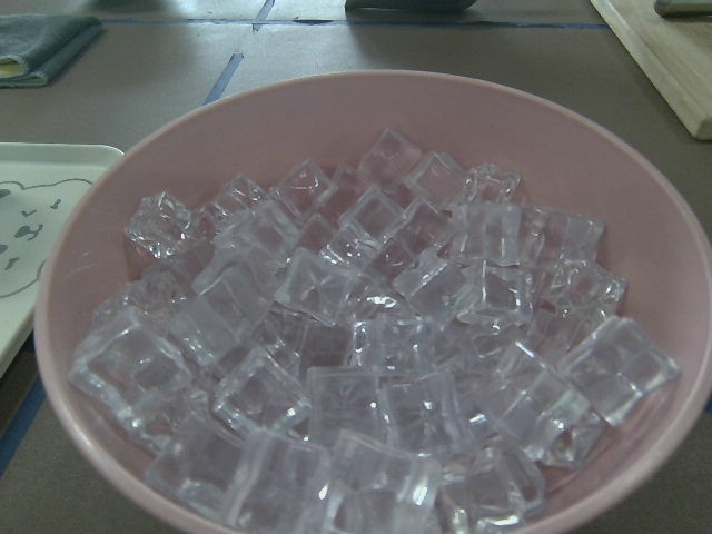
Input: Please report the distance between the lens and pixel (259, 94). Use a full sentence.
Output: Looking through the camera, pixel (259, 94) is about 0.229m away.
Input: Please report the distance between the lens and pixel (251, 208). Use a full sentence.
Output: Looking through the camera, pixel (251, 208) is about 0.227m away.
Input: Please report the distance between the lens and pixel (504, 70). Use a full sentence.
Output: Looking through the camera, pixel (504, 70) is about 0.433m away.
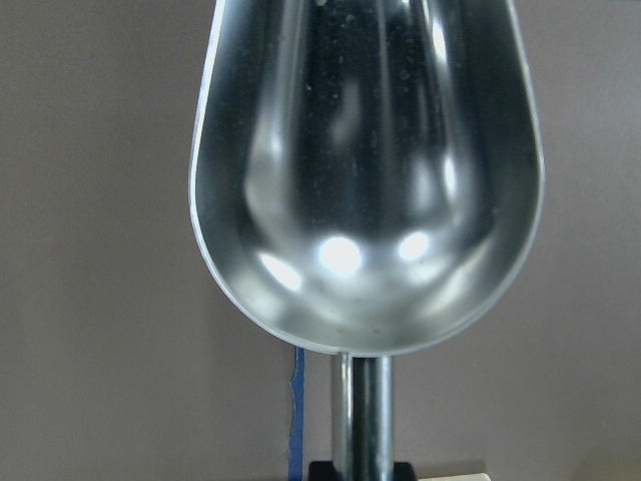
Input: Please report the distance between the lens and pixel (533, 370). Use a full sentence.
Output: Looking through the camera, pixel (533, 370) is about 0.322m away.
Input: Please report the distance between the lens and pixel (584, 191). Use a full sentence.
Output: Looking through the camera, pixel (584, 191) is about 0.300m away.
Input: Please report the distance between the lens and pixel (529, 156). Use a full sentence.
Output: Looking through the camera, pixel (529, 156) is about 0.140m away.
